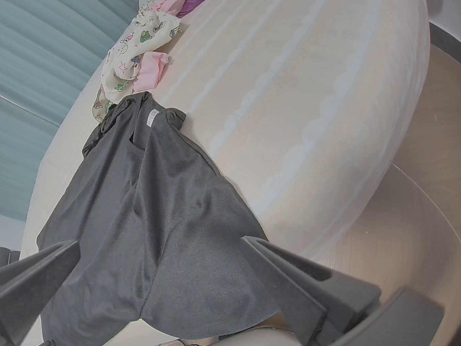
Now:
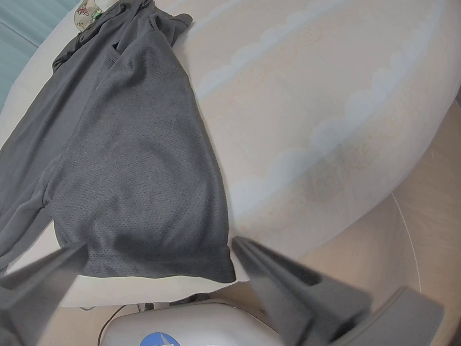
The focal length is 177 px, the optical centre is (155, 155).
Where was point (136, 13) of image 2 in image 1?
[140, 106]
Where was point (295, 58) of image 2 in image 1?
[249, 135]
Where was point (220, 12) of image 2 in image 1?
[199, 102]
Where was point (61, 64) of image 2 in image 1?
[89, 150]
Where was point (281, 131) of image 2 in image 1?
[244, 190]
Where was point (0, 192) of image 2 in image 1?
hidden
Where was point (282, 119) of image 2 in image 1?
[244, 182]
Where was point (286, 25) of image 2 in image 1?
[242, 107]
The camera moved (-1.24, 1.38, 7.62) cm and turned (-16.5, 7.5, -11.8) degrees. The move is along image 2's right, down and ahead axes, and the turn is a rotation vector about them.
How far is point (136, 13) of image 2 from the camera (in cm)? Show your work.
Same point in image 1: (140, 106)
Lens distortion: too large to triangulate
Depth by eye ≈ 21.8 cm
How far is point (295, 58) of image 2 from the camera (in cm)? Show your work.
Same point in image 1: (249, 135)
Lens distortion: too large to triangulate
Depth by eye ≈ 8.7 cm
